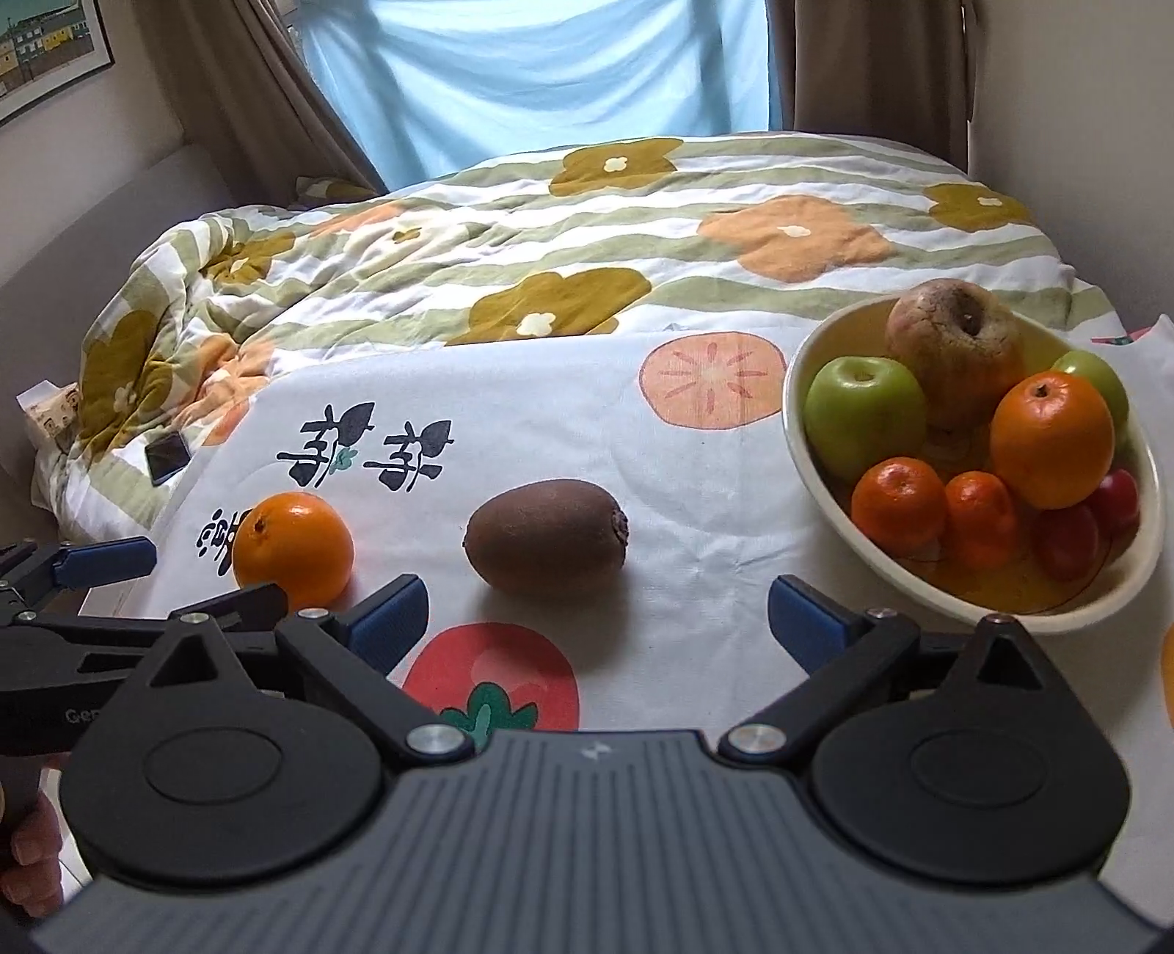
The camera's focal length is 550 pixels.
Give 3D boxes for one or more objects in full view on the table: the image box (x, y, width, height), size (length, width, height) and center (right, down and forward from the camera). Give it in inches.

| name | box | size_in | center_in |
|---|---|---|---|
| brown kiwi | [464, 479, 164, 120] | [2.5, 1.5, 1.3] | [-0.6, 1.2, 8.6] |

